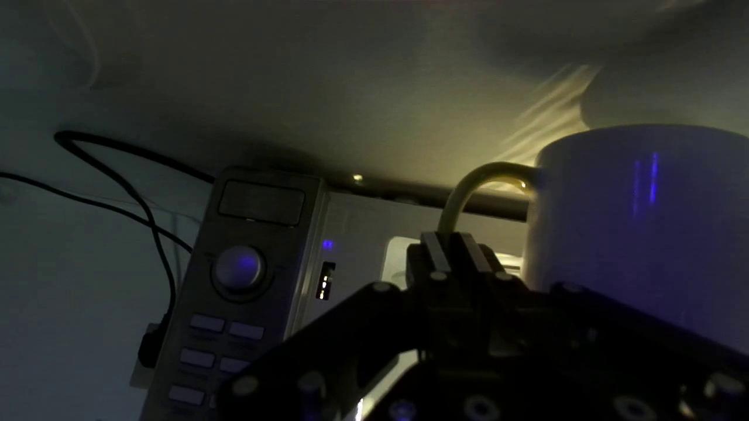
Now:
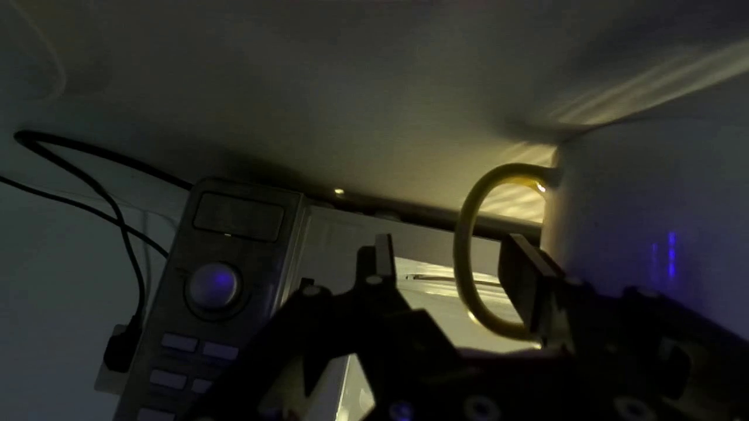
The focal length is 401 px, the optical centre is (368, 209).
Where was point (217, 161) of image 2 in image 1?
[240, 151]
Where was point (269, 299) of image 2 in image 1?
[293, 281]
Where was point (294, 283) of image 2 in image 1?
[316, 266]
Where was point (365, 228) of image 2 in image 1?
[386, 213]
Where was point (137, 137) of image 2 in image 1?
[165, 130]
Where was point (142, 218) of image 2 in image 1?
[172, 221]
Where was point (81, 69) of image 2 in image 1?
[112, 59]
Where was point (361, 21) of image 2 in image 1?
out of view
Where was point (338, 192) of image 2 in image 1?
[357, 178]
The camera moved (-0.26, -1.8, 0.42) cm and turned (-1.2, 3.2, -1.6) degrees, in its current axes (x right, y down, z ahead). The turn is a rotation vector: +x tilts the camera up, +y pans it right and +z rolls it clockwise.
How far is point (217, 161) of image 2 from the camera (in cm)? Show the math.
Match in image 1: (240, 151)
Lens distortion: small
Without the rotation = (240, 151) rotated by (1.2, -3.2, 1.6) degrees = (216, 137)
Disparity in y = 137 − 161 = -24 px
Pixels from centre = 137 − 209 = -72 px
Depth = (focal length × move down − pixels from centre × move ahead) / disparity = (401 × (-1.8) − (-72) × 0.42) / (-24) = (-721.8 − (-30.24)) / (-24) = -691.56 / (-24) = 28.8 cm
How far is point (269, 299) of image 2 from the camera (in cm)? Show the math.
Match in image 1: (293, 281)
Lens distortion: small
Without the rotation = (293, 281) rotated by (1.2, -3.2, 1.6) degrees = (268, 271)
Disparity in y = 271 − 299 = -28 px
Pixels from centre = 271 − 209 = 62 px
Depth = (focal length × move down − pixels from centre × move ahead) / disparity = (401 × (-1.8) − 62 × 0.42) / (-28) = (-721.8 − 26.04) / (-28) = -747.84 / (-28) = 26.7 cm
